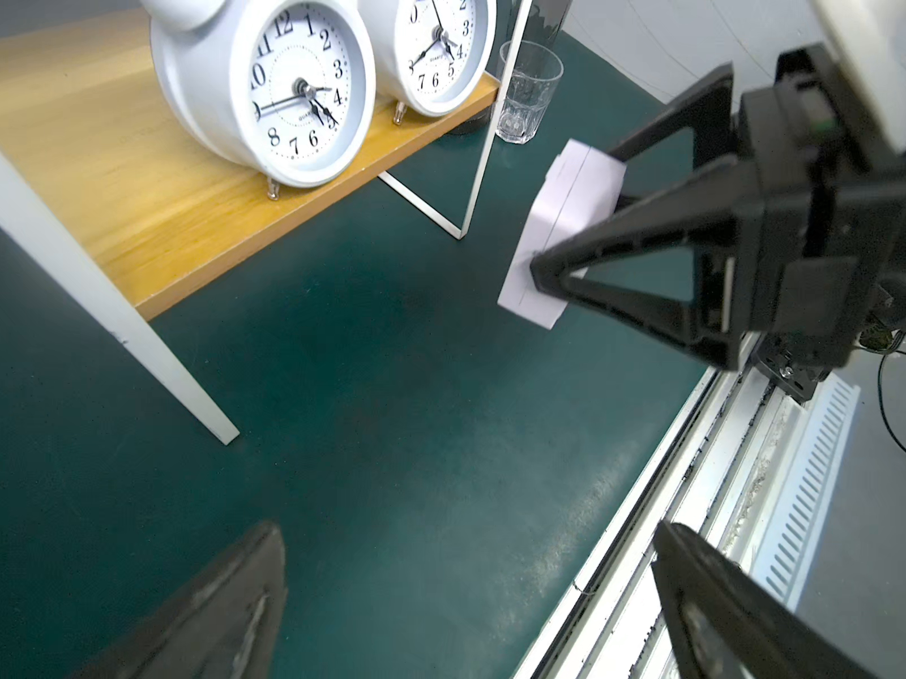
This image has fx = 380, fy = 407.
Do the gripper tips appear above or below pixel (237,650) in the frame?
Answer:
above
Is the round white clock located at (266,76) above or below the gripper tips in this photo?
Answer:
above
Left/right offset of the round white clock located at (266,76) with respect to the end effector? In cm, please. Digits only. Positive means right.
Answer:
-8.5
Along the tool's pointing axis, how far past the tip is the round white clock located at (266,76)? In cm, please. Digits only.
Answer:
12.0
